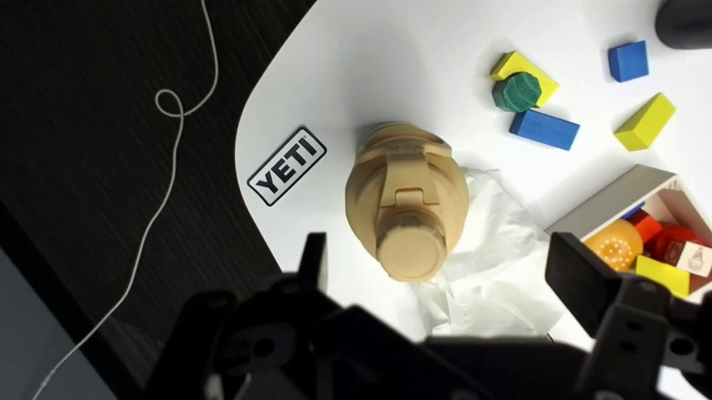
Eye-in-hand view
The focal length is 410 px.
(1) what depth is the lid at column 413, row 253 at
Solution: About 22.0cm from the camera.
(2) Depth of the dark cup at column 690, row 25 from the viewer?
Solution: 38.6cm or so.
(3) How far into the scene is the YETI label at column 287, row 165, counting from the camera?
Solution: Looks like 48.7cm.
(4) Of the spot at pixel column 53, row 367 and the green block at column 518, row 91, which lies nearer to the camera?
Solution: The green block at column 518, row 91 is the nearer one.
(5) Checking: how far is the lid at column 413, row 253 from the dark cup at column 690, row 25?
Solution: It comes to 38.3cm.
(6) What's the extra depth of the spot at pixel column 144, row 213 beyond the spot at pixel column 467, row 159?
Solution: Close to 87.4cm.
